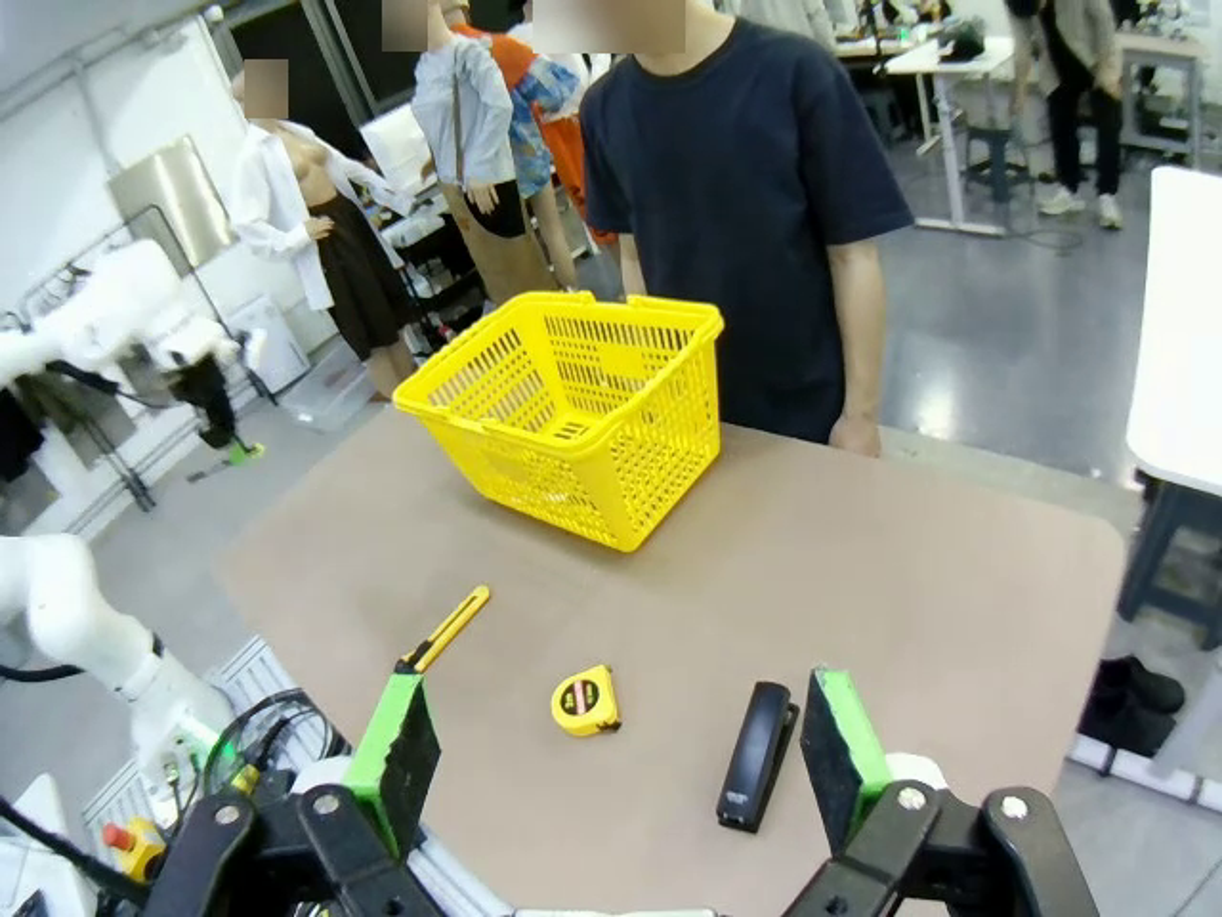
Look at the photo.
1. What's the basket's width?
I'd put it at 346 millimeters.
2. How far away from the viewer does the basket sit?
Around 996 millimeters.
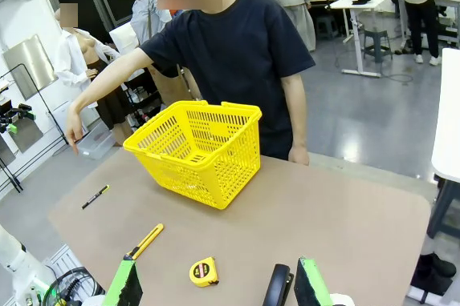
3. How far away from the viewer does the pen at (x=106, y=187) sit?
Around 1043 millimeters.
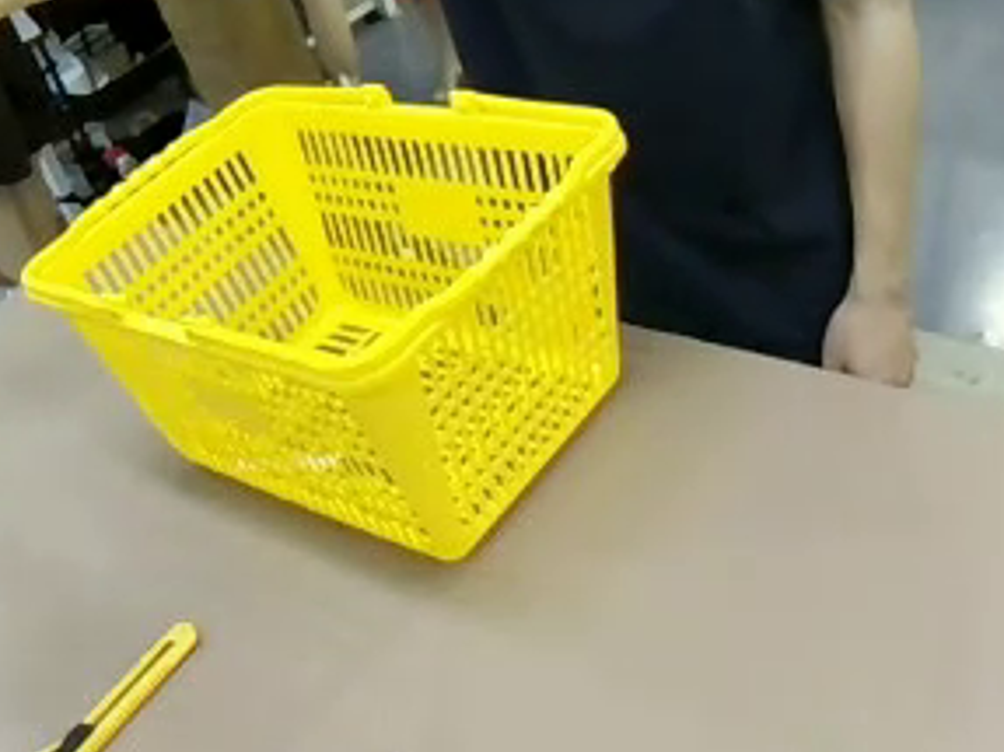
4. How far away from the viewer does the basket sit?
Around 997 millimeters.
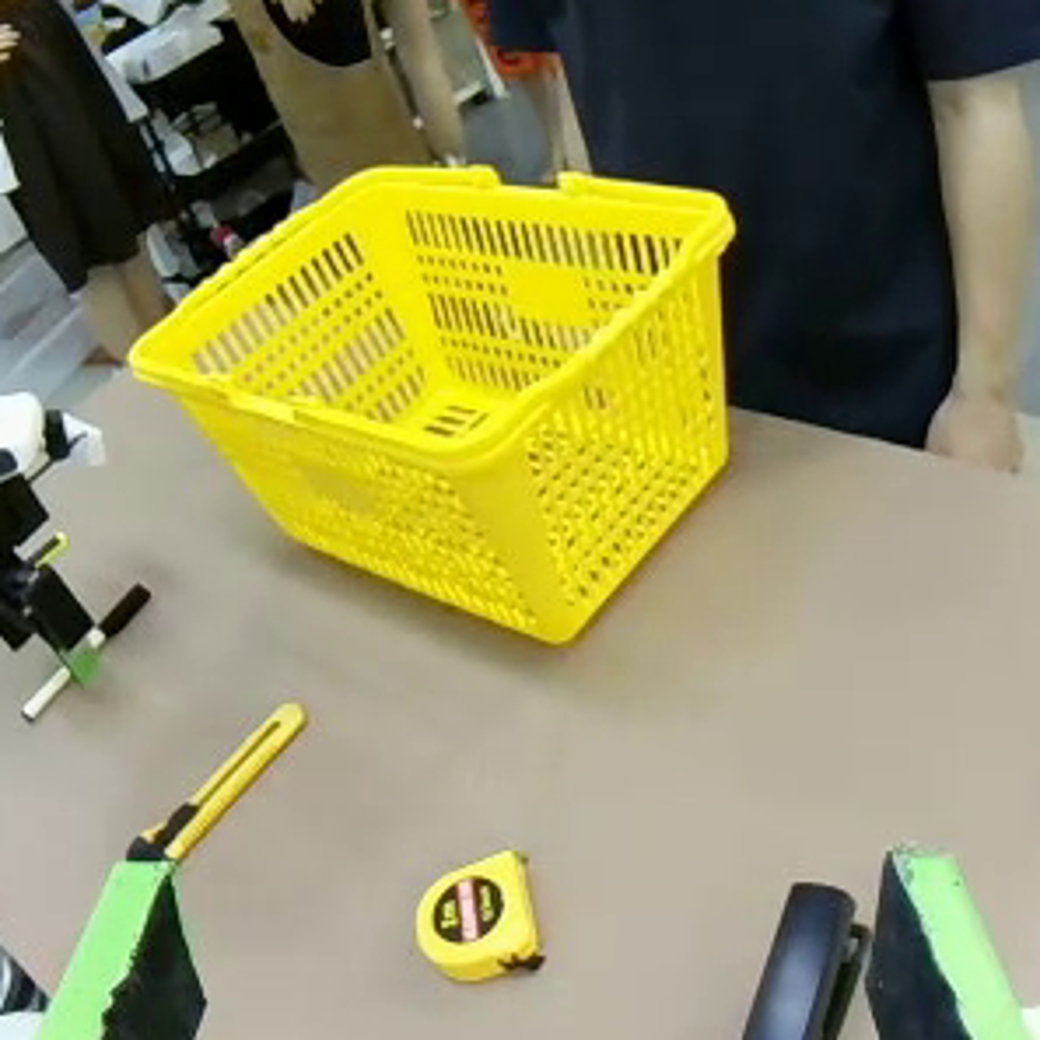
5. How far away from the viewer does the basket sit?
Around 997 millimeters.
